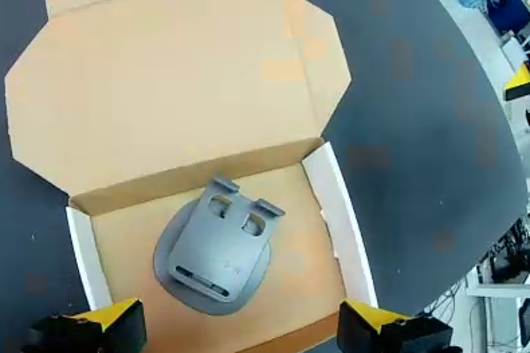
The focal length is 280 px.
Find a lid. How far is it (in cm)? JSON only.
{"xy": [173, 61], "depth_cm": 17.2}
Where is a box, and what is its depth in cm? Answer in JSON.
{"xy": [340, 222], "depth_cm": 20.9}
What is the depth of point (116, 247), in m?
0.200
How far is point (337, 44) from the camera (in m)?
0.192
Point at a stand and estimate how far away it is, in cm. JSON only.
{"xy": [216, 257], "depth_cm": 19.5}
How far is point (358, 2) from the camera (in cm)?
31.1
